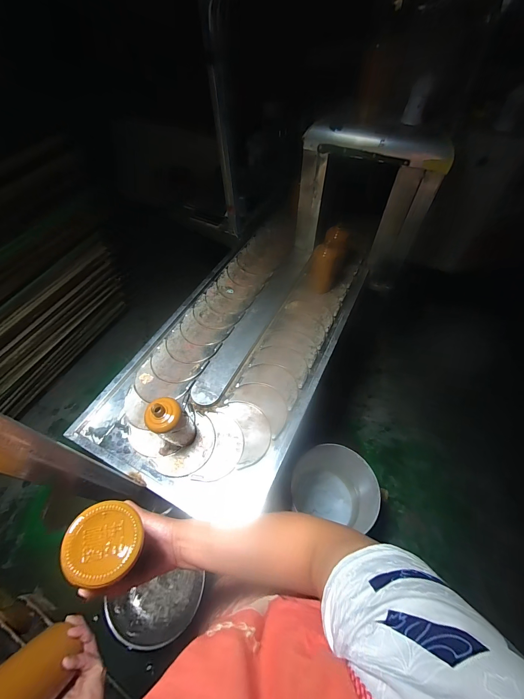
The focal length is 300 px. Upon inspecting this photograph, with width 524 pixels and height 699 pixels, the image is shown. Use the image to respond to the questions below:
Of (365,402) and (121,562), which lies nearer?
(121,562)

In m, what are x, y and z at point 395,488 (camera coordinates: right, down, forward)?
(0.593, 0.615, 1.310)

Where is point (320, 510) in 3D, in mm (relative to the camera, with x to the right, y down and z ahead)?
(247, 673, 1235)

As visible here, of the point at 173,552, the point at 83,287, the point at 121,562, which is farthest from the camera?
the point at 83,287

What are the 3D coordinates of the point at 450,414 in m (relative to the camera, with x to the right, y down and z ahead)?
(0.958, 0.329, 1.504)

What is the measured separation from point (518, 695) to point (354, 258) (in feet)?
3.832

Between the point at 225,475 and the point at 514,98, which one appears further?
the point at 514,98

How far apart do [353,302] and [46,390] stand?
163.9 centimetres

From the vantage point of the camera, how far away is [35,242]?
1.377 m

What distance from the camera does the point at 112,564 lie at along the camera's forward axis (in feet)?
0.984

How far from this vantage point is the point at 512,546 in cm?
116.5

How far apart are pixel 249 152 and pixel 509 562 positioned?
2.388 metres

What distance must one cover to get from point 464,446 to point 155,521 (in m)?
1.529

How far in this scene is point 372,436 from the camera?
1.529m

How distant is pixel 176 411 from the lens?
2.150 ft

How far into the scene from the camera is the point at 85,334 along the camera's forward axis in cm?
170.3

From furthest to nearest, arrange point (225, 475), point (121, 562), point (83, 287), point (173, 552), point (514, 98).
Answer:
1. point (83, 287)
2. point (514, 98)
3. point (225, 475)
4. point (173, 552)
5. point (121, 562)

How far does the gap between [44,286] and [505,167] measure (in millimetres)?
1933

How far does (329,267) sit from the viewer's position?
1.017 metres

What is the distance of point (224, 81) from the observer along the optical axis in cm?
94.2

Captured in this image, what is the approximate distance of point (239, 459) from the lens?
0.759 m

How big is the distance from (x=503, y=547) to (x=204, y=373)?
4.508ft

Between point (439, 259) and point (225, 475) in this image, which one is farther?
point (439, 259)
